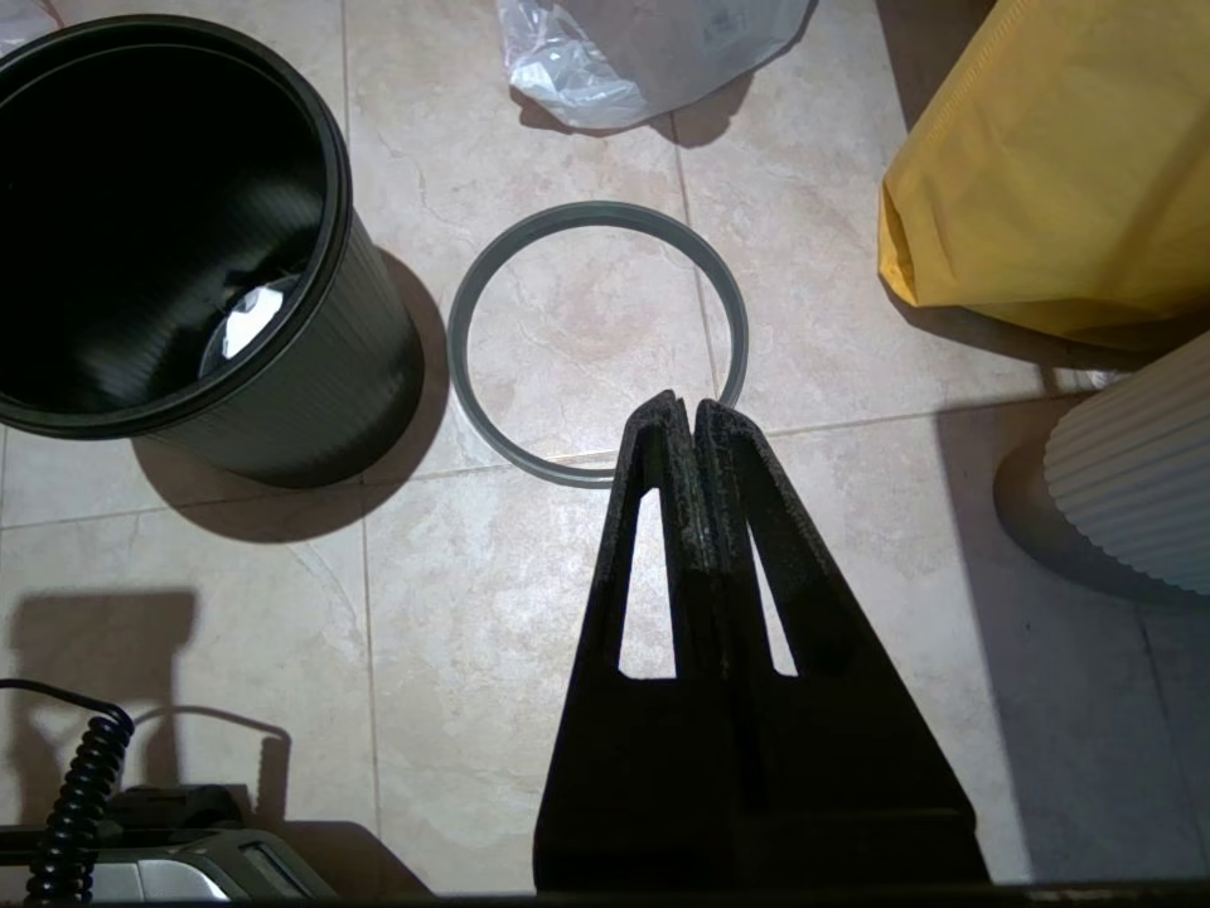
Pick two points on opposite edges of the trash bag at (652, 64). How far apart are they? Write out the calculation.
True span ≈ 23.3 cm
Edge pixels: (504, 64), (760, 64)
Span in pixels = 760 - 504 = 256 px
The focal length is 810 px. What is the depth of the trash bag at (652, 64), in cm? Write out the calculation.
Depth = focal length * true span / span in pixels = 810 * 23.3 / 256 = 73.7 cm
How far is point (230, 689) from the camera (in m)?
0.632
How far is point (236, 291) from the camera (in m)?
0.687
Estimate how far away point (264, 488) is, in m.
0.675
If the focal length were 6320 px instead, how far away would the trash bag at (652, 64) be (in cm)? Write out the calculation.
Depth = focal length * true span / span in pixels = 6320 * 23.3 / 256 = 575.2 cm
